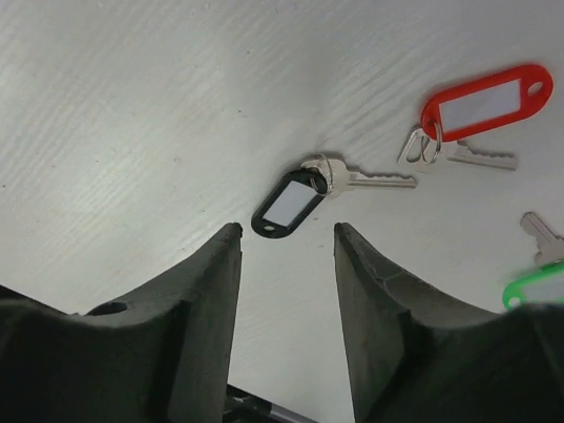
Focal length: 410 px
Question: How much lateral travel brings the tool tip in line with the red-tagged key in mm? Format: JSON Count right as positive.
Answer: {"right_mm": 74}

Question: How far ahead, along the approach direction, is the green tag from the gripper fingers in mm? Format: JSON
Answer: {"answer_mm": 15}

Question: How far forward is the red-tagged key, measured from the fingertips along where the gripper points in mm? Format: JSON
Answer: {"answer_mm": 39}

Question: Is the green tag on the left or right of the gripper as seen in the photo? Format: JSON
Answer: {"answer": "right"}

